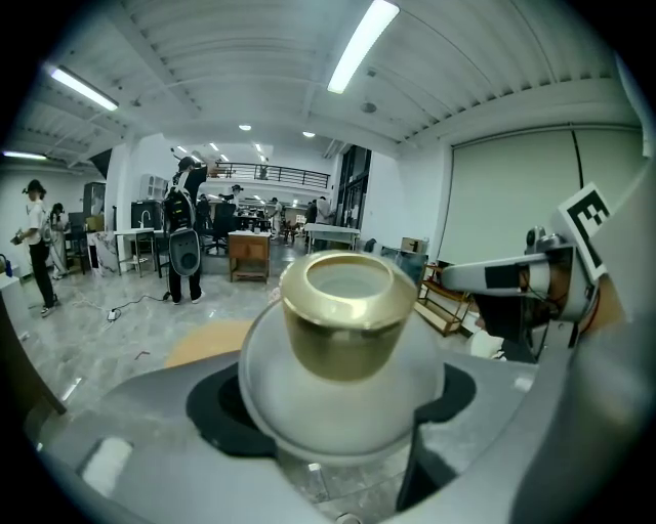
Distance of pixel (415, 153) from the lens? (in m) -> 2.08 m.
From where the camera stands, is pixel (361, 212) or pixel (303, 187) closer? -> Pixel (361, 212).
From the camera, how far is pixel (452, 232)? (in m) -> 1.80 m.
